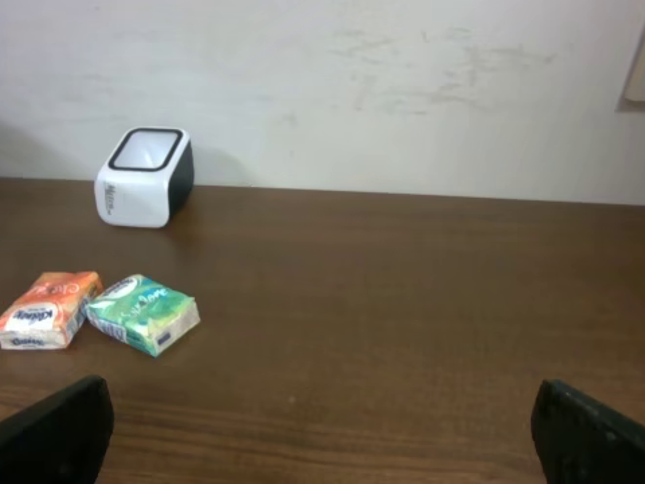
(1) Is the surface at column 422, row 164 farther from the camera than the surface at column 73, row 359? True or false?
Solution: True
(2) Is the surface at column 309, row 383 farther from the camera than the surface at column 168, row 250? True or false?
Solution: False
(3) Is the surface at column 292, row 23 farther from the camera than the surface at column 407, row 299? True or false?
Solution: True
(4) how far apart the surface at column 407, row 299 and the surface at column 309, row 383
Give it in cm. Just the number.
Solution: 13.8
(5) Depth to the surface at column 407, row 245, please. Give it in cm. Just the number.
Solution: 50.0
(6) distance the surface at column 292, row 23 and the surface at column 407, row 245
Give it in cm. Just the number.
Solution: 30.8
